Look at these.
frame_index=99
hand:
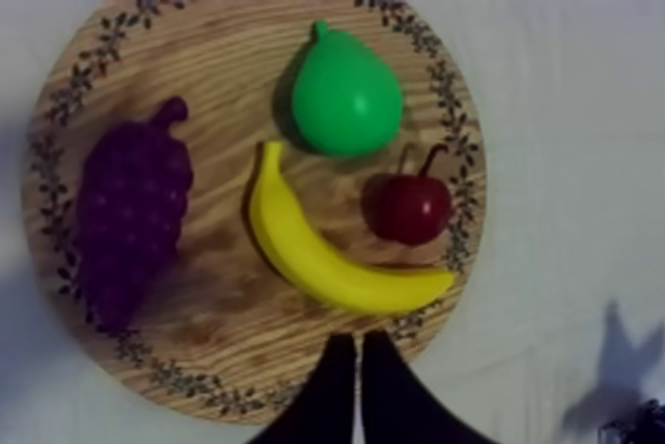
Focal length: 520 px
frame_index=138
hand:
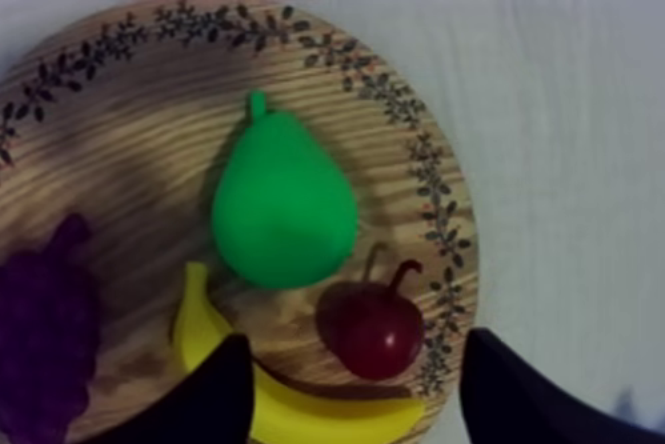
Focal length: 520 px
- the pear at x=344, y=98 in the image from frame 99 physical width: 72 mm
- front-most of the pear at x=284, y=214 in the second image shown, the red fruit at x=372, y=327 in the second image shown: the pear
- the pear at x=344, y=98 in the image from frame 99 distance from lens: 300 mm
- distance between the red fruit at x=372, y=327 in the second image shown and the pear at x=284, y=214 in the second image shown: 81 mm
